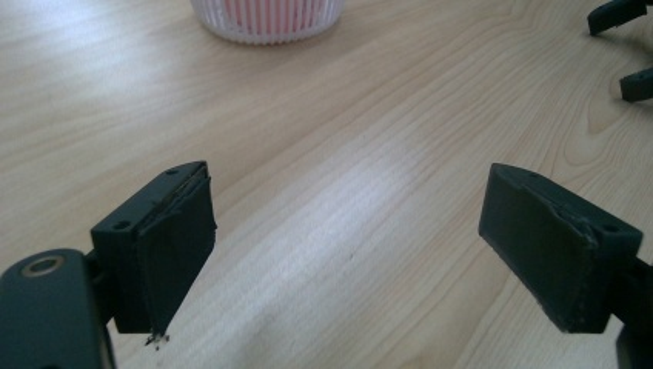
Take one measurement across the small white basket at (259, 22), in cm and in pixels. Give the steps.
Actual span ~ 10.4 cm
Opposite edges: (202, 22), (334, 22)
Span in pixels = 334 - 202 = 132 px
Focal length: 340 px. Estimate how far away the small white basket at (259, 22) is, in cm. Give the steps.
Distance = focal length * actual span / span in pixels = 340 * 10.4 / 132 = 26.8 cm
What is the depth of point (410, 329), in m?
0.155
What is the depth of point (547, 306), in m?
0.075
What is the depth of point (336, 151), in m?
0.211
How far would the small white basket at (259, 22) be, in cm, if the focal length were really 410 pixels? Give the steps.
Distance = focal length * actual span / span in pixels = 410 * 10.4 / 132 = 32.3 cm
